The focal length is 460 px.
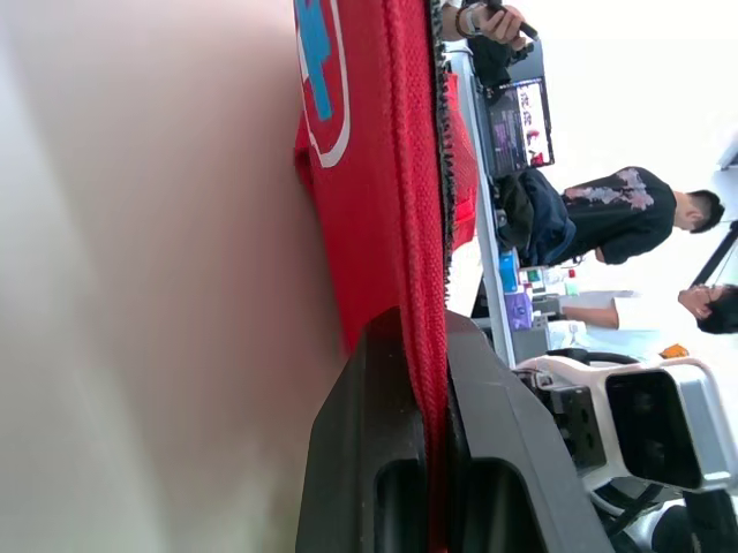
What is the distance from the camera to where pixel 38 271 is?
0.307 feet

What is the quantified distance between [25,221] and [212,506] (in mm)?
87

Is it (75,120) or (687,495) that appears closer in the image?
(75,120)

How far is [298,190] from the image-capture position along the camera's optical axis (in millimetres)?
187

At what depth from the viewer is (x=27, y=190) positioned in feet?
0.307

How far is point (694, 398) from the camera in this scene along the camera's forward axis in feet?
0.546

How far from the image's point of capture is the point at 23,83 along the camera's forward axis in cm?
9.5

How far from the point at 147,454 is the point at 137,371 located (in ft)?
0.066

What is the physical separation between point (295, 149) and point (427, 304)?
0.144 metres

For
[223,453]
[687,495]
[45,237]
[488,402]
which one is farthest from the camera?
[687,495]

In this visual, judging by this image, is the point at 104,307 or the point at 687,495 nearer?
the point at 104,307

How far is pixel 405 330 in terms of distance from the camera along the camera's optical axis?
62mm

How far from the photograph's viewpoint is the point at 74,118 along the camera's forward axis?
0.105 metres

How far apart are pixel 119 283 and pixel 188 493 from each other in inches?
2.29

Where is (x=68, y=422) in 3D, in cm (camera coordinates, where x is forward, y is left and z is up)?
(9.4, 6.3, -3.0)

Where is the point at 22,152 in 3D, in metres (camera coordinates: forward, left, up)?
(0.093, 0.073, 0.027)

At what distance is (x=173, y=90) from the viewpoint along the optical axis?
0.135 metres

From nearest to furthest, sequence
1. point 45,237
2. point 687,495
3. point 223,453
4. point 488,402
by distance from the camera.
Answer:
point 488,402 < point 45,237 < point 223,453 < point 687,495

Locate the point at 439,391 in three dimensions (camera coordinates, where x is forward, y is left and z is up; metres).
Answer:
(0.063, -0.010, -0.015)

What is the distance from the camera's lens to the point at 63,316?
9.7cm

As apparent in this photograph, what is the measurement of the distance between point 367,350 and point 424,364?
0.47 inches

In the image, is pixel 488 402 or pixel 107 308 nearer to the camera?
pixel 488 402
